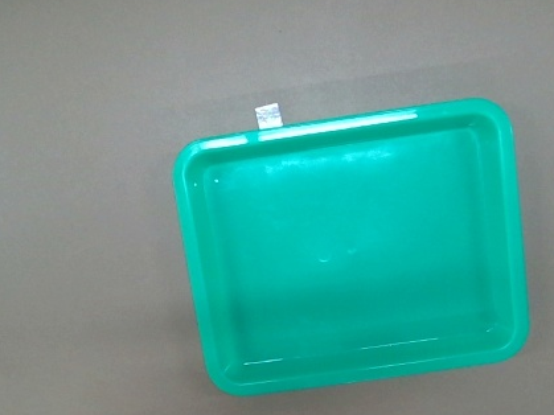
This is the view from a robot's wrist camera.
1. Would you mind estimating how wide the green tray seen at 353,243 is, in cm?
33.2 cm.
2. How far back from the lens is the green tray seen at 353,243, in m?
0.534 m.
